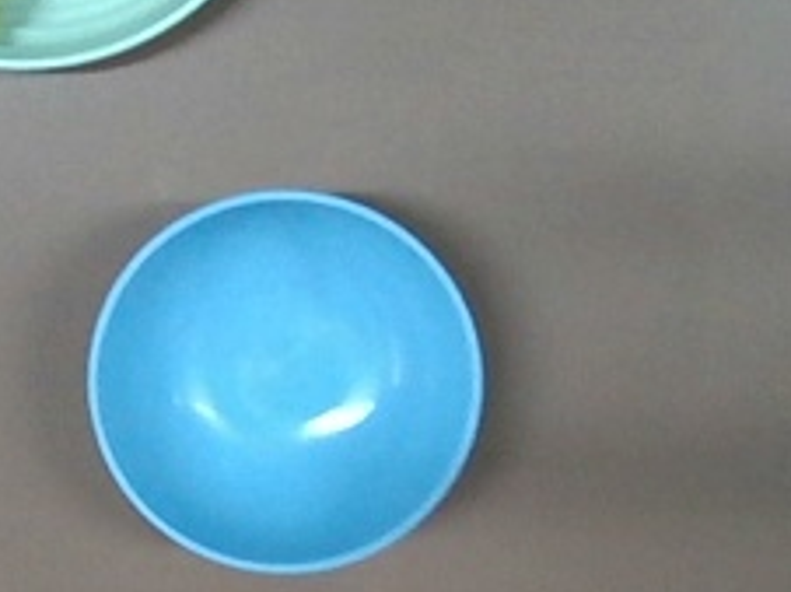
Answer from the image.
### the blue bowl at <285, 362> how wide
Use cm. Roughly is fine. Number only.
14

